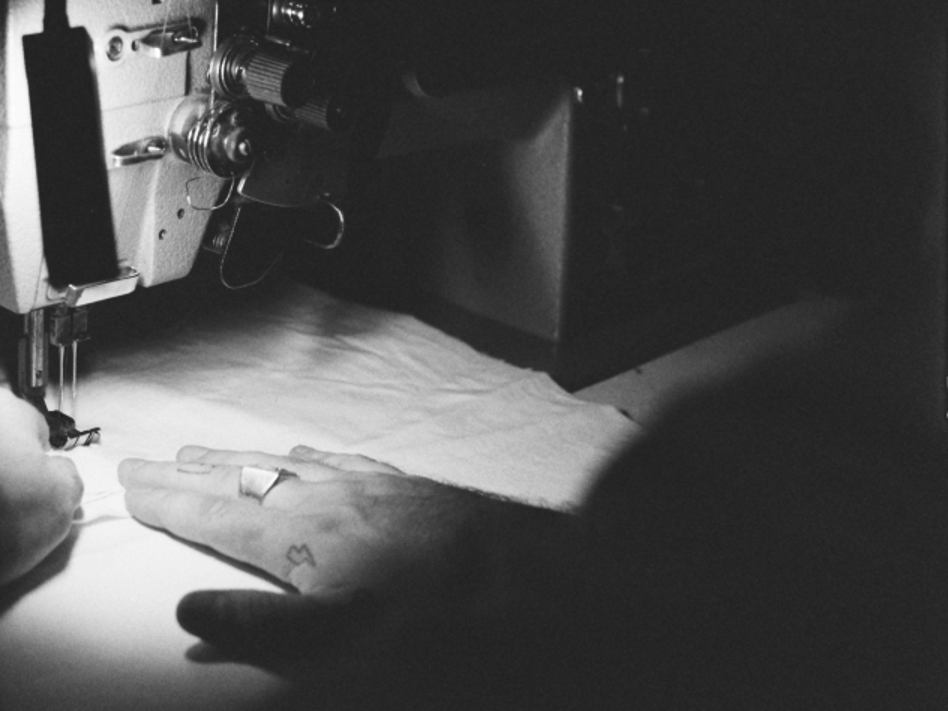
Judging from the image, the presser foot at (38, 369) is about 5.9 centimeters long.
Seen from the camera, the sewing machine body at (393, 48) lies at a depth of 94.5 centimeters.
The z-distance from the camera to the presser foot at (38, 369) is 92.2 centimeters.
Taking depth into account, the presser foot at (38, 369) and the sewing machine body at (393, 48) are 20.3 centimeters apart.
